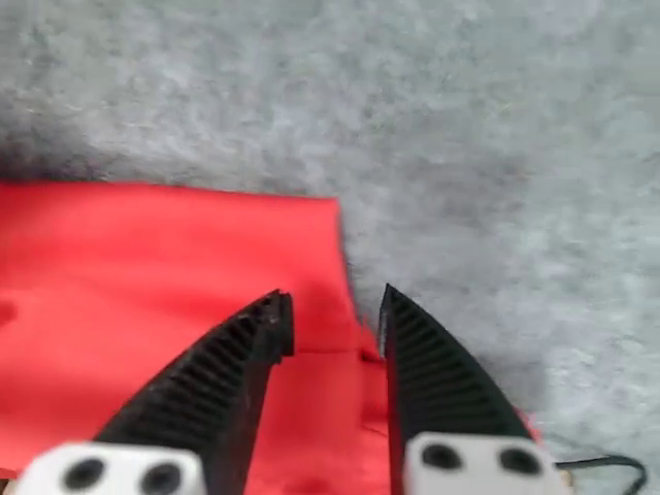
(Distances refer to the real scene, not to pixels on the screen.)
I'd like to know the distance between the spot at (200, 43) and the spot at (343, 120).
1.6 inches
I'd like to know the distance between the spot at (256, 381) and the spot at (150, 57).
3.3 inches
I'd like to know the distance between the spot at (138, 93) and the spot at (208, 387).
3.1 inches
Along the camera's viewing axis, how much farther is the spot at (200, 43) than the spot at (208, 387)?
0.8 inches
